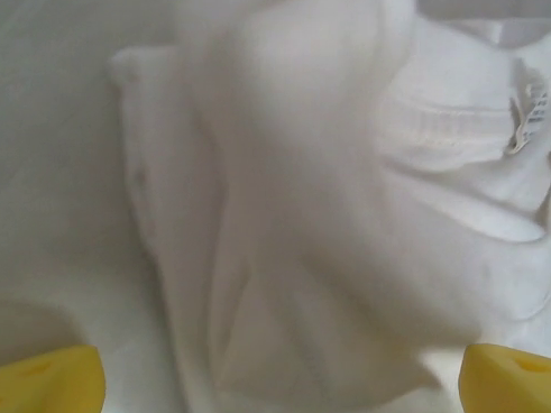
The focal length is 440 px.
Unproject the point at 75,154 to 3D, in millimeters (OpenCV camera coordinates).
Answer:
(-41, -11, 90)

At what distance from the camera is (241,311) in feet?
0.357

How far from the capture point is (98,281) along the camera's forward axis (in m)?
0.096

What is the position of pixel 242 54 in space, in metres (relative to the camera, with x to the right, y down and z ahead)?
(-0.007, -0.031, 0.090)

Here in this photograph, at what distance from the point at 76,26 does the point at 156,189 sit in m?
0.037

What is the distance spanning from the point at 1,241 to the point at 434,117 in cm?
10.9

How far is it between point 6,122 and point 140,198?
0.030 m

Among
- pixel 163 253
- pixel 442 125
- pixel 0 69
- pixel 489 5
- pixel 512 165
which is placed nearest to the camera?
pixel 0 69

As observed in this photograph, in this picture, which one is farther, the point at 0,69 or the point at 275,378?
the point at 275,378

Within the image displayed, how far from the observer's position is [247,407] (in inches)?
4.47

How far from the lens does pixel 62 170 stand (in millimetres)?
89

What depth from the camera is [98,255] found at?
95mm

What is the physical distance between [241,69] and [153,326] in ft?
0.205

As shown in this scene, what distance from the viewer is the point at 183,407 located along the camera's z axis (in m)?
0.112

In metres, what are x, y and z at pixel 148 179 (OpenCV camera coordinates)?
(-0.029, -0.006, 0.100)

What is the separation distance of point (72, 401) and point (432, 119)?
0.109 m

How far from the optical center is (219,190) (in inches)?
4.31

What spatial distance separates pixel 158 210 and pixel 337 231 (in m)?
0.042

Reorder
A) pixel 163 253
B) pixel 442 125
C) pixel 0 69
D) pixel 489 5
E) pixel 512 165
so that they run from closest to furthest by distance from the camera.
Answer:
1. pixel 0 69
2. pixel 163 253
3. pixel 442 125
4. pixel 512 165
5. pixel 489 5

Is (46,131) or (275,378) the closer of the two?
(46,131)

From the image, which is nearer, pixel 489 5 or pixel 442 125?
pixel 442 125

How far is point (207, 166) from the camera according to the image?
0.352ft

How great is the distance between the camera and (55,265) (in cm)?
9.0
